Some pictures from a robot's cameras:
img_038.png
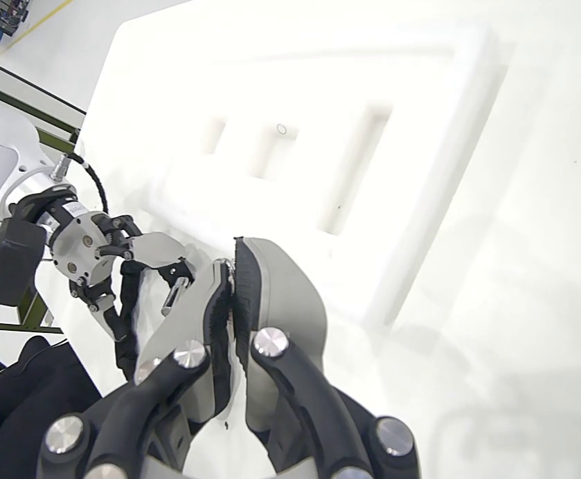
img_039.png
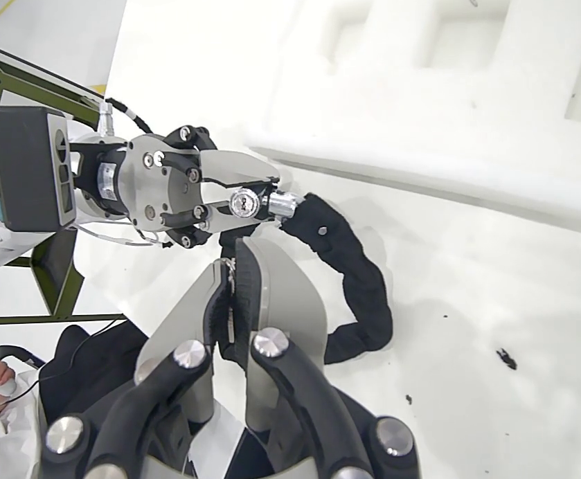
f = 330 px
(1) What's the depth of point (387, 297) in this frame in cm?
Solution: 28.0 cm
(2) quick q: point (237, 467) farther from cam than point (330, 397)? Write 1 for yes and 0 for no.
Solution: 1
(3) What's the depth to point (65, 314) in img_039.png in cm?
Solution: 88.9 cm
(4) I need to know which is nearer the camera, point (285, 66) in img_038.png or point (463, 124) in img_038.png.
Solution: Point (463, 124) in img_038.png
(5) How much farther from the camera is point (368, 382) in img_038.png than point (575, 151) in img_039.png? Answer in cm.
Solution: 4.8 cm
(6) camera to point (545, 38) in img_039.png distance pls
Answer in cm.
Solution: 21.3 cm
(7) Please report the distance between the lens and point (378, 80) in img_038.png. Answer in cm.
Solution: 26.1 cm
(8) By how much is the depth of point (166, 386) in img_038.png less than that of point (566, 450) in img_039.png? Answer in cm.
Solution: 13.9 cm
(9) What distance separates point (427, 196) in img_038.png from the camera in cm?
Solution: 23.1 cm
